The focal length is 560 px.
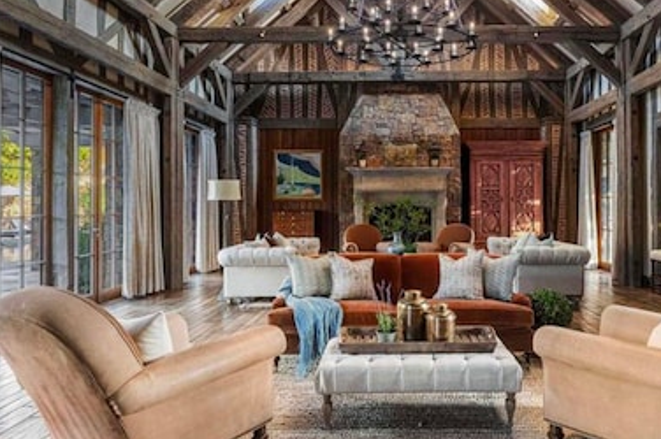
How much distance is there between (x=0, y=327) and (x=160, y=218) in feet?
20.9

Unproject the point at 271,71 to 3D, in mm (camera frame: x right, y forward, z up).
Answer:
(-1192, 12055, 3153)

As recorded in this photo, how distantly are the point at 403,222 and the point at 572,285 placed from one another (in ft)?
16.4

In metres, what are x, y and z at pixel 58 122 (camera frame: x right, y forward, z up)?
(-2.90, 6.53, 1.07)

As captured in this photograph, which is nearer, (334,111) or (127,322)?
(127,322)

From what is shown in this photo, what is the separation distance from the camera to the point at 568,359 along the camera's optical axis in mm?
2631

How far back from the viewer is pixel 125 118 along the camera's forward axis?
25.3ft

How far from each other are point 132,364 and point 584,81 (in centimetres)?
1030

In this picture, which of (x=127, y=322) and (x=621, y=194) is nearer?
(x=127, y=322)

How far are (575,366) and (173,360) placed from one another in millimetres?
1852

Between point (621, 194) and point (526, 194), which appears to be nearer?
point (621, 194)

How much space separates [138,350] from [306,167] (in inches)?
403

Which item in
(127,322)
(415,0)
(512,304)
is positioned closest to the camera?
(127,322)

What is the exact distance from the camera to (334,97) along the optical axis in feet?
40.8

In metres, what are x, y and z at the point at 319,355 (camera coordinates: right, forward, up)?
(-0.06, 4.33, -1.02)

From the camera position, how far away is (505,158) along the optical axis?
11454 millimetres

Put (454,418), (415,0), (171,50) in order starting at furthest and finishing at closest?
1. (171,50)
2. (415,0)
3. (454,418)

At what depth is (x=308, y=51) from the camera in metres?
12.1

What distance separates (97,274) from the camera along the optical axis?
7319mm

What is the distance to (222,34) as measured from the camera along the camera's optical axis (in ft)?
28.4

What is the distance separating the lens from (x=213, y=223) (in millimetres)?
11323

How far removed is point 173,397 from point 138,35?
6.63 meters

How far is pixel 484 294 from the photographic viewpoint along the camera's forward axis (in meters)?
4.62
